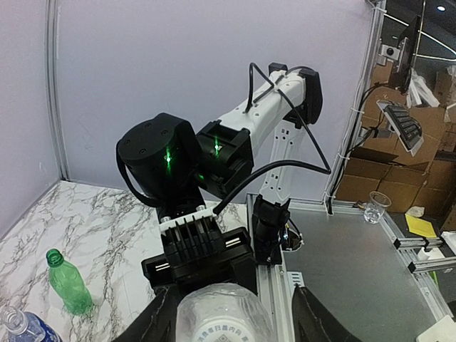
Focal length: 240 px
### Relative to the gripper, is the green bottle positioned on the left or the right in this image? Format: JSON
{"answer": "left"}

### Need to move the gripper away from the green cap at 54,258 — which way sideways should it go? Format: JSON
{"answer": "right"}

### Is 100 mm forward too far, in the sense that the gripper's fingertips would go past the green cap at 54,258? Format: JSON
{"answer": false}

